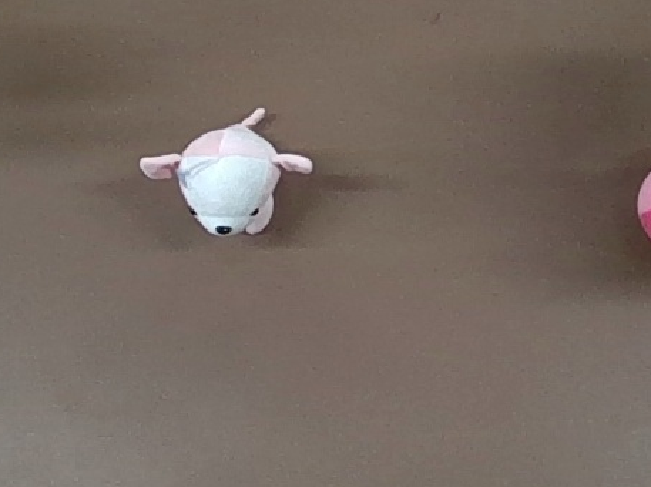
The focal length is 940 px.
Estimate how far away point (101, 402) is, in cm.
103.7
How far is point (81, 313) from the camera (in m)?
1.072
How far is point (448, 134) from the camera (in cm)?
113.7
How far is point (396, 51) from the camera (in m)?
1.180
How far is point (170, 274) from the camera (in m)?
1.085
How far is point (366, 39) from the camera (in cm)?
118.6
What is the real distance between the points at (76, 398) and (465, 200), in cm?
49.5
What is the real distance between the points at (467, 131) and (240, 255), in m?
0.312
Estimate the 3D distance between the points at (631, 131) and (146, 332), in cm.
62.1
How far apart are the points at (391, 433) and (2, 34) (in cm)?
68.6
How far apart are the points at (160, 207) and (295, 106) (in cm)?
20.5
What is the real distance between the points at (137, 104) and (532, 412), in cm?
58.6
